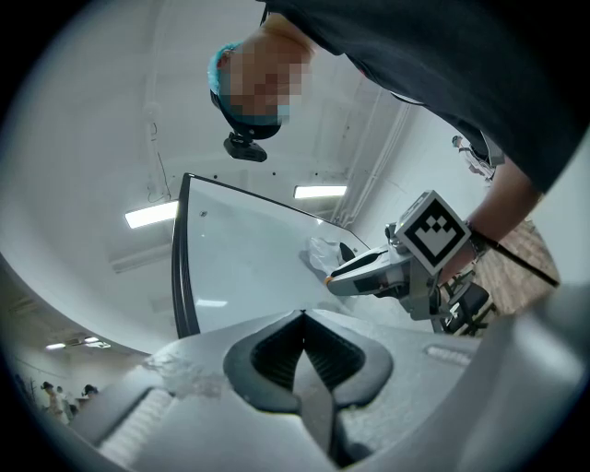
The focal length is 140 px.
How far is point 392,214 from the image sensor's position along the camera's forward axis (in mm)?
3032

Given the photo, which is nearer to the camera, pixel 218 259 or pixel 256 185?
pixel 218 259

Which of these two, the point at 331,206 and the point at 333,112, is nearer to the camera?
the point at 333,112

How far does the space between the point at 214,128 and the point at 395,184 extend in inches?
150.47

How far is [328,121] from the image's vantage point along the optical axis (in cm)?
231.2

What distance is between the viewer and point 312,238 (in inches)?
17.65

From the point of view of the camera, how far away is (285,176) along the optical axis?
275.2 cm

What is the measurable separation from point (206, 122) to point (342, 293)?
2.476m

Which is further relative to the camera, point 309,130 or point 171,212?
point 309,130

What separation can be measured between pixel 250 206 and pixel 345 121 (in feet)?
11.322

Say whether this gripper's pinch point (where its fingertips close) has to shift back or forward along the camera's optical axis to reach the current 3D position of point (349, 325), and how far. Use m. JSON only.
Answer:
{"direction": "back", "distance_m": 0.038}

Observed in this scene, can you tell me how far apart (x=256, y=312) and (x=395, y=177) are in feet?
12.904

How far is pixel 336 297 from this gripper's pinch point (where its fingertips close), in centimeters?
19.2

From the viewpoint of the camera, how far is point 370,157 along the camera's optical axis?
2.924 m

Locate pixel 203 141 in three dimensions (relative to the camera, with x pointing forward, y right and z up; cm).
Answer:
(154.3, -137.4, 141.3)

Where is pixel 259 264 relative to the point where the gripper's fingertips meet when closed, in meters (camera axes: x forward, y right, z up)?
(0.120, -0.073, 0.010)

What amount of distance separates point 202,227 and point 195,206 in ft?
0.225

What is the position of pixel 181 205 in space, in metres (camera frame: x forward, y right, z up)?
(0.222, -0.229, 0.066)

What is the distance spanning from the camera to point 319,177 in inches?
127.23

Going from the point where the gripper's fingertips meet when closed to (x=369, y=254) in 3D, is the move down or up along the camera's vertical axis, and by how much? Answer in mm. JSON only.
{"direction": "up", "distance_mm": 26}

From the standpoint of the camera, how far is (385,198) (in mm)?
3108

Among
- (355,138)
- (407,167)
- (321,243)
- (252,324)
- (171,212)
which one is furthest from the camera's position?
(355,138)

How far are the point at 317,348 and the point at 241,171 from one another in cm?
266.6

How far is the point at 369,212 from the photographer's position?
3.515m

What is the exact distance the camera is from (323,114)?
2167mm

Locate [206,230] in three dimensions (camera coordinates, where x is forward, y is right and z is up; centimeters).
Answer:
(21.6, -16.0, 1.5)

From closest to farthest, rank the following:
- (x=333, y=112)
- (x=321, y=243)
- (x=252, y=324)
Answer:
(x=252, y=324)
(x=321, y=243)
(x=333, y=112)
